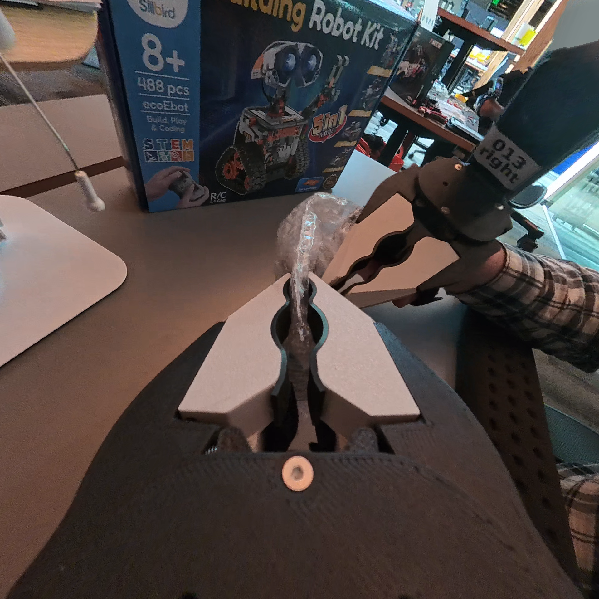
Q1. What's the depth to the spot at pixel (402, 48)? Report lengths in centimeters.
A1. 30.5 centimeters from the camera.

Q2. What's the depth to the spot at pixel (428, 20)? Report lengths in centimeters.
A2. 150.3 centimeters from the camera.

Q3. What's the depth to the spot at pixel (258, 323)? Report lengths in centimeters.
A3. 9.4 centimeters from the camera.

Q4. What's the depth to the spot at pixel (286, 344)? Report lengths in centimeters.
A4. 13.4 centimeters from the camera.

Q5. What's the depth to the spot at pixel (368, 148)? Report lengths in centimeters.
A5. 181.1 centimeters from the camera.

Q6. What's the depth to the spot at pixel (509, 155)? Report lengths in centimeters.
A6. 15.9 centimeters from the camera.

